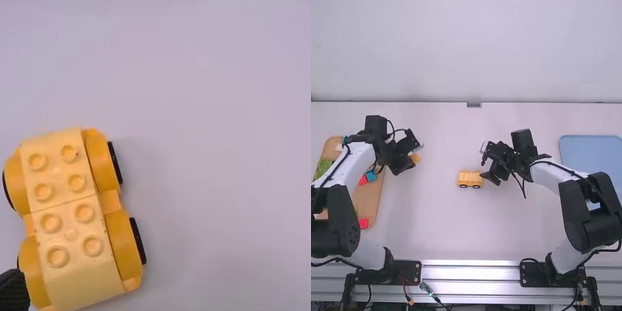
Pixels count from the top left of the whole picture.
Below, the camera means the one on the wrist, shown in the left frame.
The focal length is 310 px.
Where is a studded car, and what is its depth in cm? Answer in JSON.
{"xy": [72, 215], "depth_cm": 14.6}
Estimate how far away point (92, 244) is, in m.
0.143
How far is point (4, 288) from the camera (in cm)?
8.3
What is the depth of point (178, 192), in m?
0.196
